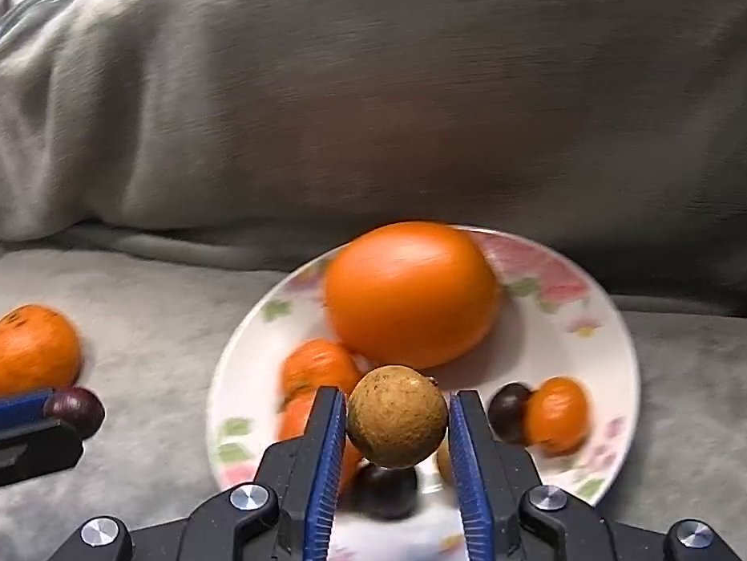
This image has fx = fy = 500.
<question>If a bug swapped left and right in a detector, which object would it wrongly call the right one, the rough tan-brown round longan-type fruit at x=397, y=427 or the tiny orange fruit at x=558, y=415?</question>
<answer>the rough tan-brown round longan-type fruit</answer>
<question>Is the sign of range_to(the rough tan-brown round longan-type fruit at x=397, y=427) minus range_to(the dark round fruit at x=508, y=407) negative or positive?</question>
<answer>negative</answer>
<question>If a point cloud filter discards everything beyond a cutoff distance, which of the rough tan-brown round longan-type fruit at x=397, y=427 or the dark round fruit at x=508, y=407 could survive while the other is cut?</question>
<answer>the rough tan-brown round longan-type fruit</answer>
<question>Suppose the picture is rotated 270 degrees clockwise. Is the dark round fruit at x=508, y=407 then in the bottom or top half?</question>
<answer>top</answer>
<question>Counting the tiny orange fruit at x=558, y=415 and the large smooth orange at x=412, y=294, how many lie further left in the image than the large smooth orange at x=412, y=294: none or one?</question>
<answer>none</answer>
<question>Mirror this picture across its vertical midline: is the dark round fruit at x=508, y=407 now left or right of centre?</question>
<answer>left</answer>
